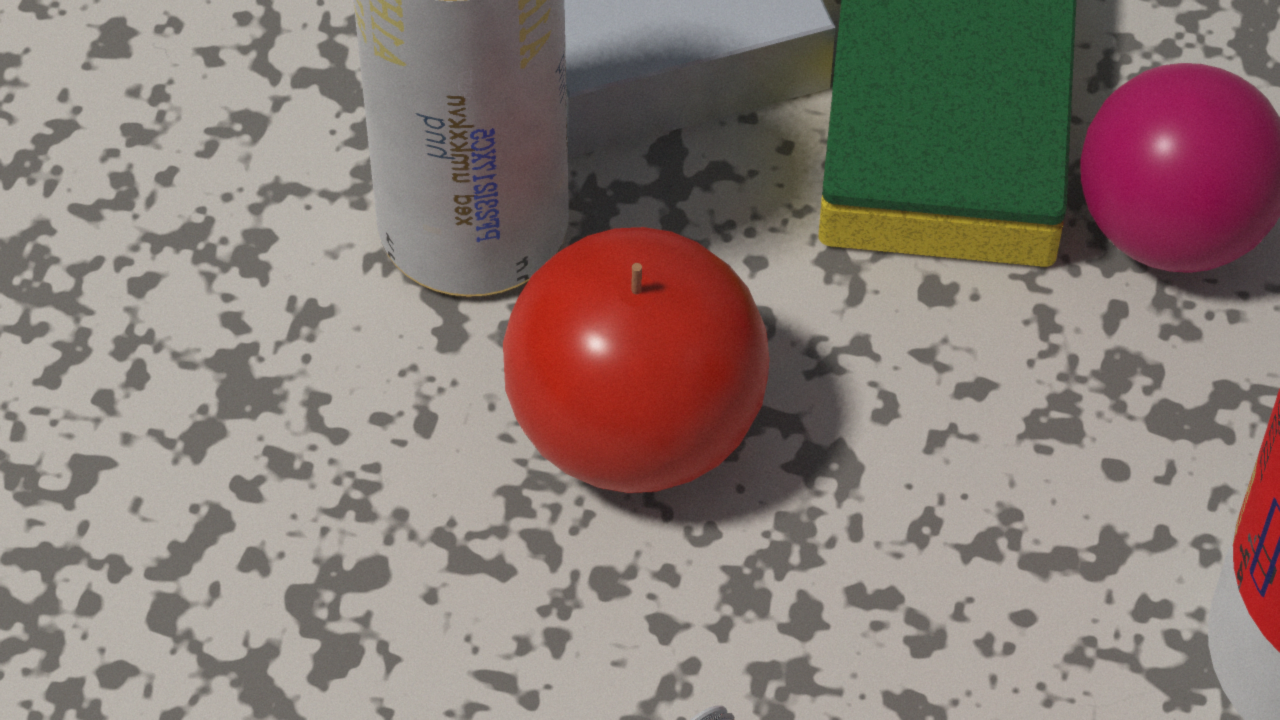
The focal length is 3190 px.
Along the viewing direction, how far away is the spot at pixel x=1209, y=241? Use centimeters. Roughly is fine.
Answer:
around 85 centimeters
Please report the distance between the lens and the ball at x=1184, y=167. Use centimeters. Roughly is fine.
Answer:
around 84 centimeters
At what distance from the camera does the spot at pixel x=1057, y=610 appear? Use centimeters. Roughly is fine.
Answer:
around 82 centimeters
How far away does the spot at pixel x=686, y=82 sit from the point where this was shot? Use centimeters. Roughly is fine.
Answer:
around 89 centimeters
Depth of the spot at pixel x=473, y=239 from the viewer? Use centimeters. Roughly is fine.
Answer:
around 85 centimeters
